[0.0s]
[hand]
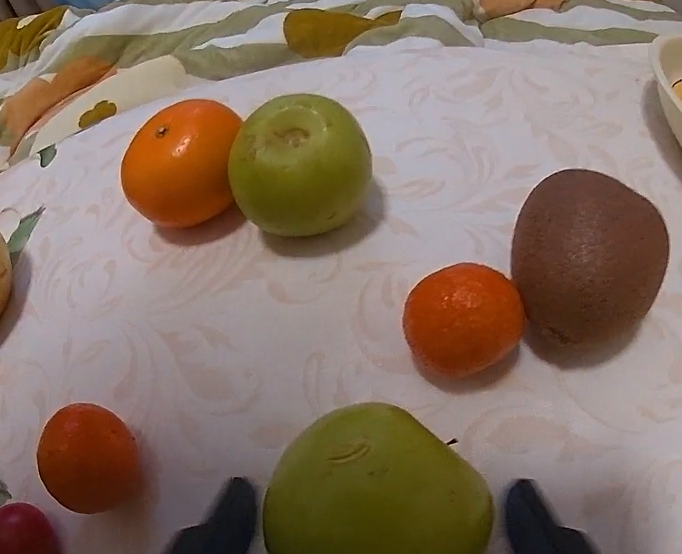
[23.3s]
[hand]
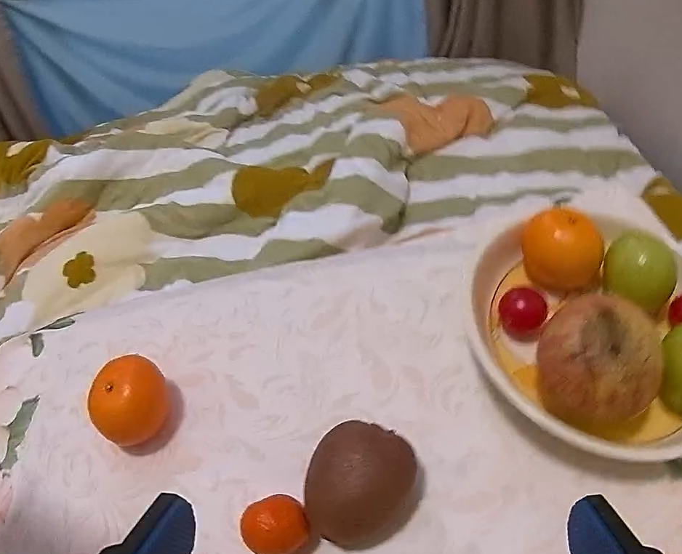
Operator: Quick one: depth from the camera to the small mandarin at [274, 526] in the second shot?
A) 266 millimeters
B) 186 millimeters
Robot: B)
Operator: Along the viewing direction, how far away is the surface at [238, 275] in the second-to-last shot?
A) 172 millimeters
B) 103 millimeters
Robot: A)
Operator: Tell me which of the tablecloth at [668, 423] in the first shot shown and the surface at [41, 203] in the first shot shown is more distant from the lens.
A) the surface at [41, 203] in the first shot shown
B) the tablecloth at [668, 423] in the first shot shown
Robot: A)
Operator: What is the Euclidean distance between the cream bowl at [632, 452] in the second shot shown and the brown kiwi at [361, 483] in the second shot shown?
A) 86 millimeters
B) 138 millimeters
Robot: B)
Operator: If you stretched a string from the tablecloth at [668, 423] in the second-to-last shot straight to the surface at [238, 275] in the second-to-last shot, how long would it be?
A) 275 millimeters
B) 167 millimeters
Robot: B)
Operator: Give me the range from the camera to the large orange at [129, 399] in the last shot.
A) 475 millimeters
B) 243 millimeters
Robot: B)
